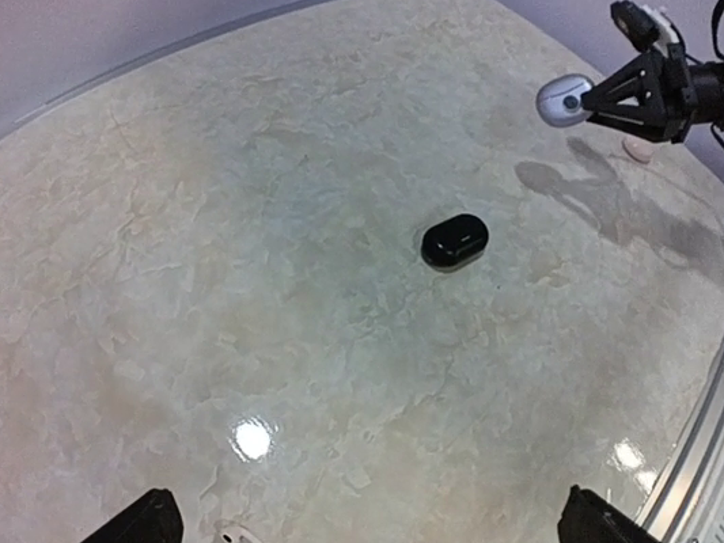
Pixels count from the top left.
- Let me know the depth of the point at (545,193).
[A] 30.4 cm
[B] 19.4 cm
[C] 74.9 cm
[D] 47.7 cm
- D
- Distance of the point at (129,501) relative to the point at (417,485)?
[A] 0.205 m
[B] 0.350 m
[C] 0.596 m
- A
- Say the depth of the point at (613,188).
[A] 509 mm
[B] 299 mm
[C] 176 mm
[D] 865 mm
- A
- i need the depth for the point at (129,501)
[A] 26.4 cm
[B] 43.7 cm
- A
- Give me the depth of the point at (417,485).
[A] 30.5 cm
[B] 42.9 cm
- A
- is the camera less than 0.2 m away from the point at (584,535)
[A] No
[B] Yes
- B
